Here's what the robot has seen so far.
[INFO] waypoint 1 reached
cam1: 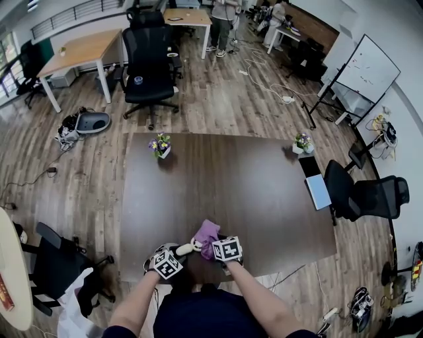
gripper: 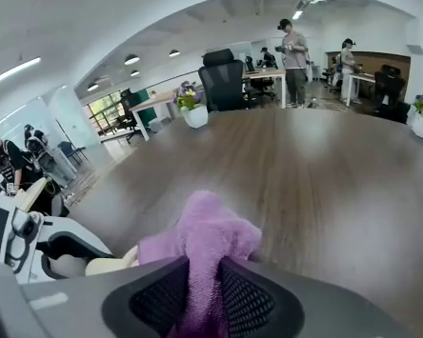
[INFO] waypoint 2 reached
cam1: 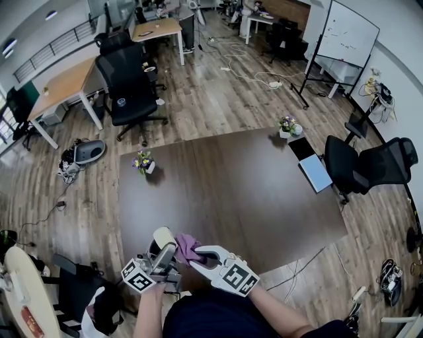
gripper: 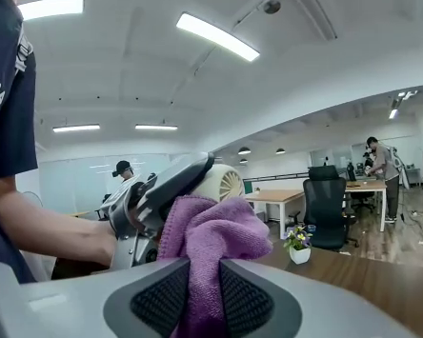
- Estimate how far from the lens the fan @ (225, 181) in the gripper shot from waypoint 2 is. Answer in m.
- Roughly 0.14 metres
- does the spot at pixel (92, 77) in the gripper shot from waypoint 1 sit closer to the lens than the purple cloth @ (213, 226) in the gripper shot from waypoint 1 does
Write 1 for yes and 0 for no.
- 0
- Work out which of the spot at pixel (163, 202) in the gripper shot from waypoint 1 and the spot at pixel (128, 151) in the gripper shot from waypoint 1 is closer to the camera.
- The spot at pixel (163, 202) in the gripper shot from waypoint 1
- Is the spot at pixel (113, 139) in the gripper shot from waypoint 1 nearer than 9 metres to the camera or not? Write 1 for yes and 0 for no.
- 1
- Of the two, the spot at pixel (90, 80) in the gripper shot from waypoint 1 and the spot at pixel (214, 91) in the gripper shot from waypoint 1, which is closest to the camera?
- The spot at pixel (214, 91) in the gripper shot from waypoint 1
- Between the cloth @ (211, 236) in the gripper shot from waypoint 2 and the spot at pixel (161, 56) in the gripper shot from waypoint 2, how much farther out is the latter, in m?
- Roughly 2.52 metres
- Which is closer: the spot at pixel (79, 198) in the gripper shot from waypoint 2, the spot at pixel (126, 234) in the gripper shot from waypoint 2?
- The spot at pixel (126, 234) in the gripper shot from waypoint 2
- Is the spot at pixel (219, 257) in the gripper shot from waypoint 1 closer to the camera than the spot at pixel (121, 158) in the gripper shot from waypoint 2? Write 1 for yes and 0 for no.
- 1
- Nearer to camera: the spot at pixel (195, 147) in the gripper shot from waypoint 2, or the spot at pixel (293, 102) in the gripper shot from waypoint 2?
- The spot at pixel (293, 102) in the gripper shot from waypoint 2
